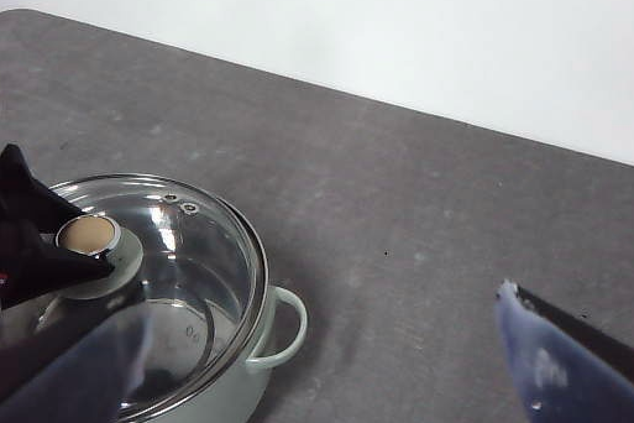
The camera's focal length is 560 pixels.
Q1. If the camera pans steadily, which direction, left or right, makes the lid at pixel <200, 272> drop out of view soonest?
A1. right

Q2. The lid at pixel <200, 272> sits toward which compass direction, east or west, if this photo was taken with the camera level and looking north?
A2. west

